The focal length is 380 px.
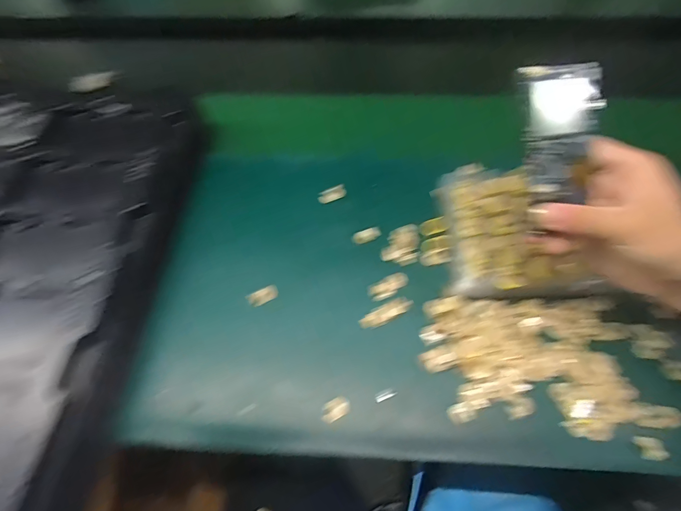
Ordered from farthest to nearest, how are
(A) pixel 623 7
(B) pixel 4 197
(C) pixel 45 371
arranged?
(A) pixel 623 7
(B) pixel 4 197
(C) pixel 45 371

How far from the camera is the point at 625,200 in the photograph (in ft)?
0.95

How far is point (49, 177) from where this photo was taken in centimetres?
45.1

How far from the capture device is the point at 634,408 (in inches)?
13.66

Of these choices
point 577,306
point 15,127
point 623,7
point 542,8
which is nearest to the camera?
point 577,306

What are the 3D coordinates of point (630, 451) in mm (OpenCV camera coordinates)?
(257, 173, 326)

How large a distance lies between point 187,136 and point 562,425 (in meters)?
0.53

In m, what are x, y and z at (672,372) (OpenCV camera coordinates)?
(0.320, 0.113, 0.354)

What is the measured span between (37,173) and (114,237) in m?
0.17

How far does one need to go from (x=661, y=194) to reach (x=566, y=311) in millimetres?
156

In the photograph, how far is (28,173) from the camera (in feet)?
1.51

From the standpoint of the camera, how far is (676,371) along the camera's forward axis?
0.35 meters

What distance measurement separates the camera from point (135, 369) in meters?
0.38

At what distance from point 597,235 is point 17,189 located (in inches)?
23.39

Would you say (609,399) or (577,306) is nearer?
(609,399)

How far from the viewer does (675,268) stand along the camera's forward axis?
0.27 meters

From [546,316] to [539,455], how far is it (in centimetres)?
13.3

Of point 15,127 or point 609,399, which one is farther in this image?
point 15,127

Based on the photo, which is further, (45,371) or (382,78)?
(382,78)

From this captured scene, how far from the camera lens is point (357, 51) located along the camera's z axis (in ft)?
2.62

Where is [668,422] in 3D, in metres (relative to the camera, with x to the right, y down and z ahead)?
(0.298, 0.151, 0.333)

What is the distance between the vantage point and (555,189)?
0.961 ft

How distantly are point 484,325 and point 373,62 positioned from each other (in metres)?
0.66
